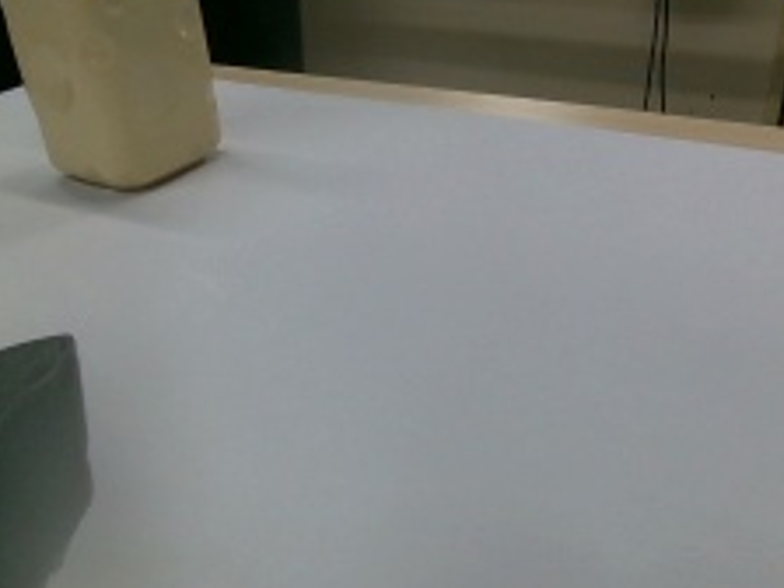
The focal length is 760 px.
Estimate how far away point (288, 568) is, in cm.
19.3
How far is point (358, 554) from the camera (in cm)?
19.6
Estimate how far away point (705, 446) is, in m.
0.22
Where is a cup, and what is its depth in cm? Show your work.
Pixel: (113, 68)
Opposite edges: (28, 93), (209, 51)
Span in the image = sqrt((209 - 28)^2 + (93 - 51)^2) = 186 px
Actual span ≈ 9.8 cm
Depth = focal length * actual span / span in the image = 760 * 9.8 / 186 = 40.0 cm
